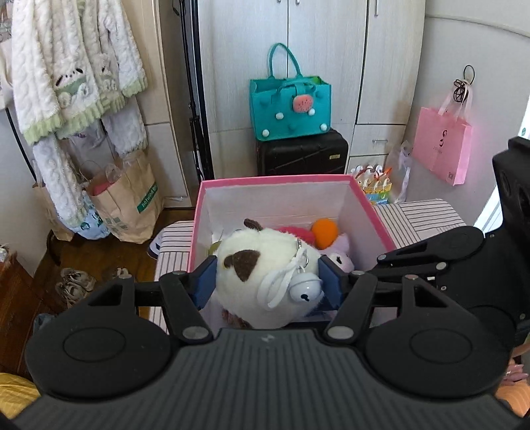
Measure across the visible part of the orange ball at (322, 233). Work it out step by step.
Physical span ≈ 3.7 cm
Endpoints: (314, 236), (338, 229)
Span in pixels = √((338 - 314)² + (236 - 229)²) = 25 px
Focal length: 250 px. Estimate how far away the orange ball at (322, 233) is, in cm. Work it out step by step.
Depth = focal length × physical span / span in pixels = 250 × 3.7 / 25 = 37.0 cm
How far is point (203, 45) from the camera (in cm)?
77.3
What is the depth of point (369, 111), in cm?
107.4
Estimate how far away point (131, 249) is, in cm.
113.0
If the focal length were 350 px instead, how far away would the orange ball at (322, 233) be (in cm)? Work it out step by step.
Depth = focal length × physical span / span in pixels = 350 × 3.7 / 25 = 51.8 cm
